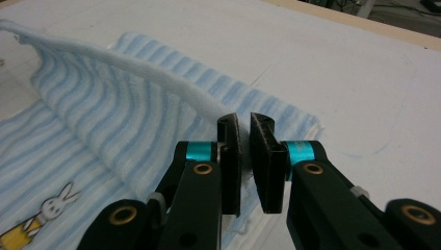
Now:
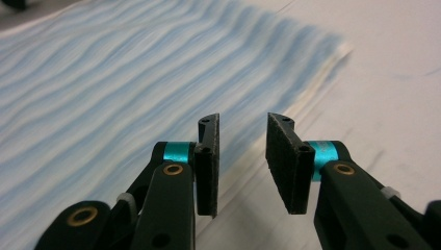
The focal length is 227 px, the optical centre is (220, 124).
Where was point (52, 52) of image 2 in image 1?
[35, 132]
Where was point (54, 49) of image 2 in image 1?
[37, 128]
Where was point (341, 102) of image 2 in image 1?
hidden
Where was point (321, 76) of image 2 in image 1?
hidden
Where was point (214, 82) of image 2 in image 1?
hidden
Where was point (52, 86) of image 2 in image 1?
[37, 174]
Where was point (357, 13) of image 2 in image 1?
[319, 84]
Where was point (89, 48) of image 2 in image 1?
[73, 127]
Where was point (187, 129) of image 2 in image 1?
hidden
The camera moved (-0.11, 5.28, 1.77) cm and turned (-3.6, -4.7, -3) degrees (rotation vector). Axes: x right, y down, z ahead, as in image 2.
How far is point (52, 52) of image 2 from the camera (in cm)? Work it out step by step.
Match in image 1: (35, 132)
Lens distortion: small
With the camera's turn undone = (35, 132) rotated by (3.6, 4.7, 3) degrees = (64, 109)
Parallax in y = 109 − 52 = 57 px
Pixels from centre = 109 − 124 = -15 px
Depth = (focal length × move down − pixels from centre × move ahead) / parallax = (227 × 5.28 − (-15) × 1.77) / 57 = (1198.56 − (-26.55)) / 57 = 1225.11 / 57 = 21.5 cm
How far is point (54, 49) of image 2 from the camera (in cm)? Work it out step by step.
Match in image 1: (37, 128)
Lens distortion: small
With the camera's turn undone = (37, 128) rotated by (3.6, 4.7, 3) degrees = (66, 105)
Parallax in y = 105 − 49 = 56 px
Pixels from centre = 105 − 124 = -19 px
Depth = (focal length × move down − pixels from centre × move ahead) / parallax = (227 × 5.28 − (-19) × 1.77) / 56 = (1198.56 − (-33.63)) / 56 = 1232.19 / 56 = 22.0 cm
